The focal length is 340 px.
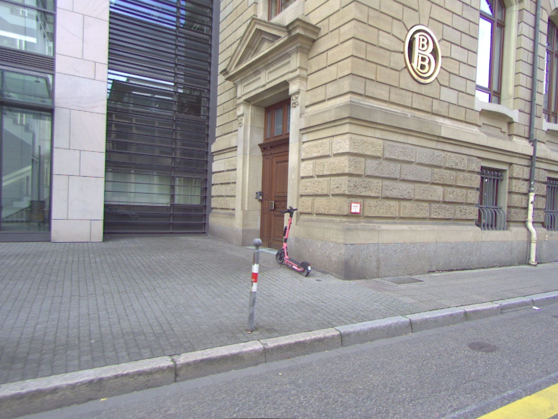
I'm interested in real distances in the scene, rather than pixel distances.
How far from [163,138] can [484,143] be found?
9250mm

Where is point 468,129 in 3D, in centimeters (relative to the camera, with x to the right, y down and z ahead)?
(468, -192, 879)

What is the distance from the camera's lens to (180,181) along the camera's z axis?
11867 mm

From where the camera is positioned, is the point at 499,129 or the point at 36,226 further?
the point at 499,129

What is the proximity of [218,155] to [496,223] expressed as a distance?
8.44 meters

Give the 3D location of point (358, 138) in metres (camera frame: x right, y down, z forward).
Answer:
(1.54, -1.33, 6.83)

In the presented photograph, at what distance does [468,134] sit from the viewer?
342 inches

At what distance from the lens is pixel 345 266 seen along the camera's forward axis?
22.0ft

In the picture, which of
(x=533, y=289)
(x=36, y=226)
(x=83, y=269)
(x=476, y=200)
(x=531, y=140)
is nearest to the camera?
(x=83, y=269)

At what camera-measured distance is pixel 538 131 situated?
36.4 feet

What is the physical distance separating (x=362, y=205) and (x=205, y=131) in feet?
21.9

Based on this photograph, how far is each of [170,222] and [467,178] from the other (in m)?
8.70

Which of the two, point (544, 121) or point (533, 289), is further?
point (544, 121)

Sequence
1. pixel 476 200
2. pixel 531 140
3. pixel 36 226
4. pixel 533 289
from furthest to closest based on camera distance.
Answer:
pixel 531 140, pixel 476 200, pixel 36 226, pixel 533 289

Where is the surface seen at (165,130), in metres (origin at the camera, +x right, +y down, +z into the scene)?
(-3.68, -2.46, 11.00)

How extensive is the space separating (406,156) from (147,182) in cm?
752

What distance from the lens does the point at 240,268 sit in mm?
6817

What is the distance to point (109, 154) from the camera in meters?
10.2

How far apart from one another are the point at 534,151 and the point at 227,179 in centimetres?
906

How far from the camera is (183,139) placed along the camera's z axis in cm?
1133

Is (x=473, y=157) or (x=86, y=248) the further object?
(x=473, y=157)

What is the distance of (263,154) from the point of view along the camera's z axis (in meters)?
10.0

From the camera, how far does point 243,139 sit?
9897 mm
